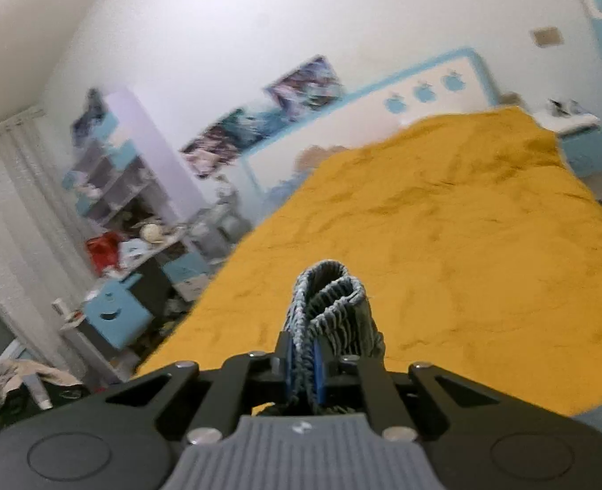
Q: Who's farther from the camera here, the spot at pixel 231,131 or the spot at pixel 241,284?
(A) the spot at pixel 241,284
(B) the spot at pixel 231,131
A: B
Q: Could you tell me how far apart the spot at pixel 219,143 and the spot at pixel 119,358 really are?
(A) 14.86 m
(B) 1.93 m
(C) 7.52 m
(D) 3.81 m
A: B
Q: The spot at pixel 219,143 vs the spot at pixel 488,194: is the first one farther from the camera?
(A) Yes
(B) No
A: A
Q: In this image, is the spot at pixel 230,185 over 2 m away from the camera?
(A) Yes
(B) No
A: A
Q: Determine whether the spot at pixel 119,358 is positioned at a distance of less than 1 m from the camera.
(A) Yes
(B) No
A: B
